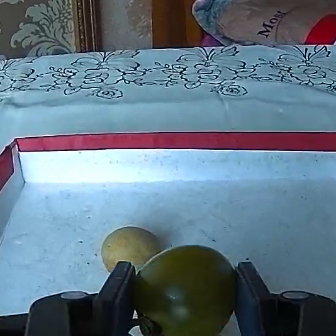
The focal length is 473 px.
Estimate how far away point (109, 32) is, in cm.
113.6
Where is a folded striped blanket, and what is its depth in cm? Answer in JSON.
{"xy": [327, 6], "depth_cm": 115.6}
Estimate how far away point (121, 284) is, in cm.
12.6
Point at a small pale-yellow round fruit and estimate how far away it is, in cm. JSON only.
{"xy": [130, 246], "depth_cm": 23.5}
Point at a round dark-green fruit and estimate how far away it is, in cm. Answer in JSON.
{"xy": [184, 294], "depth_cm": 13.4}
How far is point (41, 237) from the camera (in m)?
0.27
